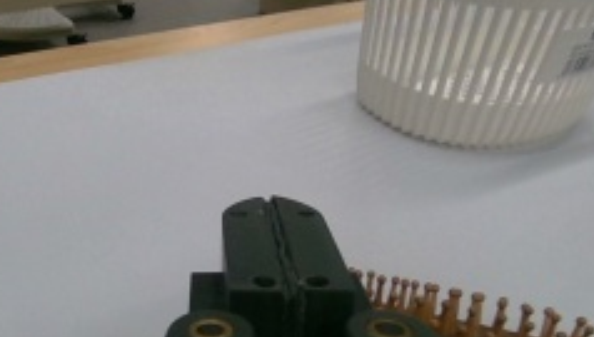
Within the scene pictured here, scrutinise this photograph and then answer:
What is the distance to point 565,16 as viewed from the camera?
0.287m

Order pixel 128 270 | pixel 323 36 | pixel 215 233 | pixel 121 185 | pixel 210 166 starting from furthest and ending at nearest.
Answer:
pixel 323 36, pixel 210 166, pixel 121 185, pixel 215 233, pixel 128 270

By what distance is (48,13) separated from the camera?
5.785ft

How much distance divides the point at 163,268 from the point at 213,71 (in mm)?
202

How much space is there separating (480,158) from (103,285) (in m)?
0.222

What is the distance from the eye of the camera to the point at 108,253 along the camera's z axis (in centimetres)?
23.4

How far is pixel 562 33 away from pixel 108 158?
9.51 inches

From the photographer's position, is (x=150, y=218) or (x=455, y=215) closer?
(x=150, y=218)

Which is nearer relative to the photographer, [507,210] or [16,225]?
[16,225]

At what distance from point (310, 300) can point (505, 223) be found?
229mm

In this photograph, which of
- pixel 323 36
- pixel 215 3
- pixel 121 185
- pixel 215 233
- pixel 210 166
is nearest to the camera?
pixel 215 233

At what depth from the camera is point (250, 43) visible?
440 millimetres

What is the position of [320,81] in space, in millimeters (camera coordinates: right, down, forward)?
(15, -61, 396)

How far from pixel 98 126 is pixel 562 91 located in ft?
0.865

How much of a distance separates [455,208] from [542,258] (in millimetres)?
46

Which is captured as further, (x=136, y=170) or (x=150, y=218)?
(x=136, y=170)

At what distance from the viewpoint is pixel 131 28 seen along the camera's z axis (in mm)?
1992

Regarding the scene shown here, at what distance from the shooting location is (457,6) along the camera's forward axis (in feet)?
0.940

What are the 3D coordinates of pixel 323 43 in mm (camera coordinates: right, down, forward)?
(19, -99, 453)

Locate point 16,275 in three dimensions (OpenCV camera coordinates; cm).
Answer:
(-12.1, 4.6, 21.6)

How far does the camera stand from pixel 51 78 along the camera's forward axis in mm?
367

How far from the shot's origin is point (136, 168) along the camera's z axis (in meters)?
0.290

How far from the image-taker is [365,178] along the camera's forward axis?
30.1cm
